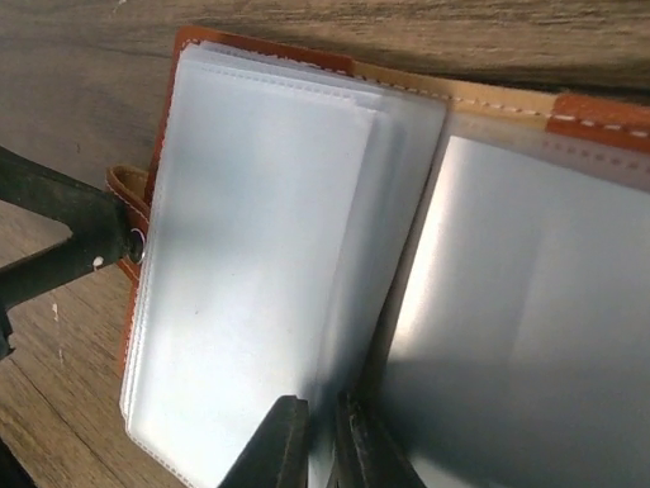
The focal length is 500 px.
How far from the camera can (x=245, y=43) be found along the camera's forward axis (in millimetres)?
114

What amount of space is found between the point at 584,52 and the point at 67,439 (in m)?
0.207

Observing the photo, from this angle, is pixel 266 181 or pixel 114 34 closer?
pixel 266 181

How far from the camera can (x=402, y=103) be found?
0.079m

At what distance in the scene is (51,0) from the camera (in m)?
0.179

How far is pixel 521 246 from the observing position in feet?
0.241

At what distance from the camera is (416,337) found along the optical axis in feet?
0.275

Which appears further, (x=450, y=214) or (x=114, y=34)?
(x=114, y=34)

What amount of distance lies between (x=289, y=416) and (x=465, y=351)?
0.031m

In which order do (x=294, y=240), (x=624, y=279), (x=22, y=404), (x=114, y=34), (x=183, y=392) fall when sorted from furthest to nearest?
1. (x=22, y=404)
2. (x=114, y=34)
3. (x=183, y=392)
4. (x=294, y=240)
5. (x=624, y=279)

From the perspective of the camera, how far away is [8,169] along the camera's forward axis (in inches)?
4.74

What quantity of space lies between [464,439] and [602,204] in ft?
0.137

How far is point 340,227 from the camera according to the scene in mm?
84

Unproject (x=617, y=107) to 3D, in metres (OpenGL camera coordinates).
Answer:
(0.041, 0.019, -0.069)

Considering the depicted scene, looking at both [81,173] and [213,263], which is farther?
[81,173]

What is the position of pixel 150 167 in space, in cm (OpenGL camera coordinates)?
(-4.8, 2.1, -13.5)

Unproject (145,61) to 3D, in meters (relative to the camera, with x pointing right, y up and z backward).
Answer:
(-0.053, 0.054, -0.144)

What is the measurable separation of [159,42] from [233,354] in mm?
93

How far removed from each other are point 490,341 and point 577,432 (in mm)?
17

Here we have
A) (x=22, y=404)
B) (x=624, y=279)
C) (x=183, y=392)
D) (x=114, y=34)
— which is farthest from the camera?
(x=22, y=404)

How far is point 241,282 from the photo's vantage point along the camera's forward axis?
0.100 m

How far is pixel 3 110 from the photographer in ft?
0.694

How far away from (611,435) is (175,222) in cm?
9.2
